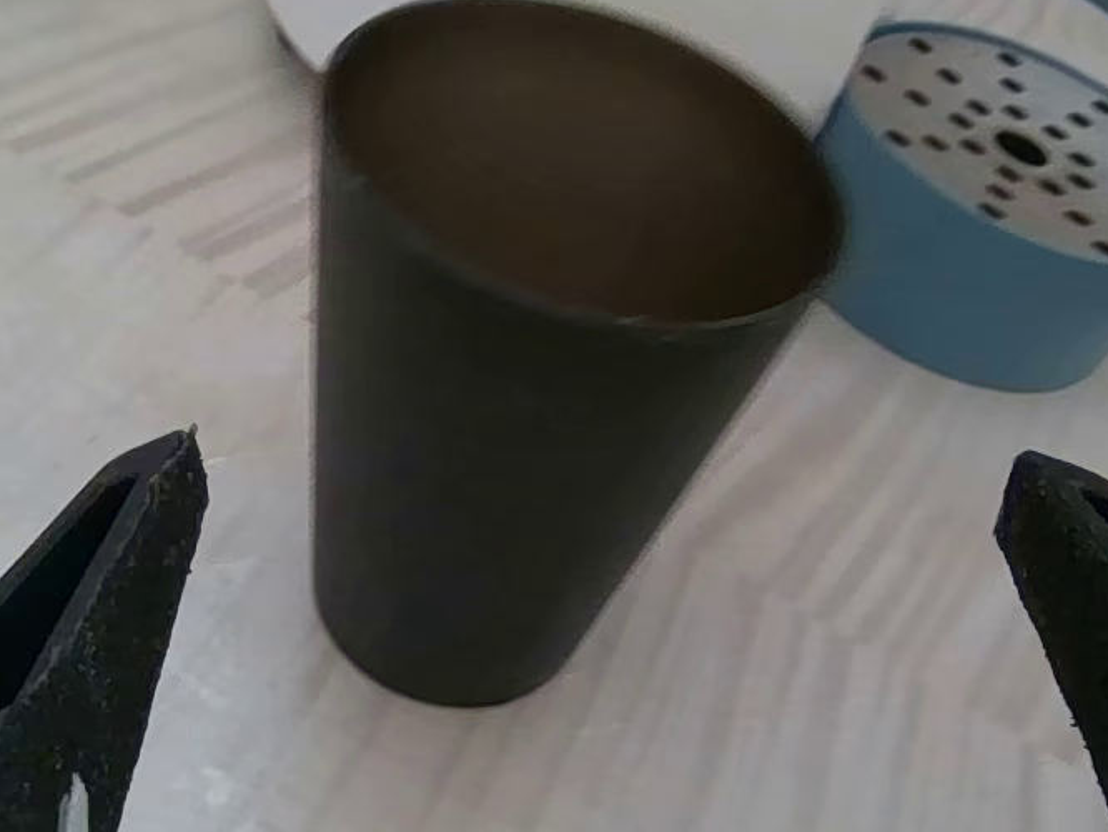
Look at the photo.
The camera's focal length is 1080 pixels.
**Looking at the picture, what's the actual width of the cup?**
The real-world width of the cup is close to 7.6 cm.

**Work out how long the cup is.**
Lengthwise, the cup comes in at around 12.6 cm.

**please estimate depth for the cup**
The depth of the cup is 15.2 cm.

